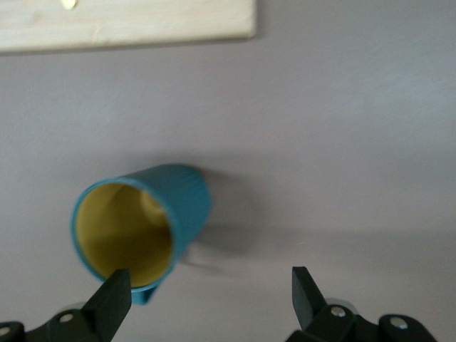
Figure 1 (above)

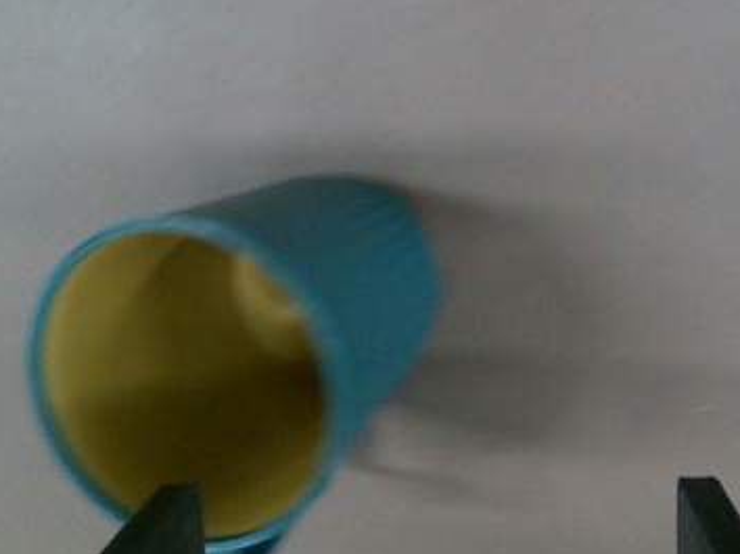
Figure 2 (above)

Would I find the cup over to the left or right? left
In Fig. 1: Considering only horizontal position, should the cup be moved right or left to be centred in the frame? right
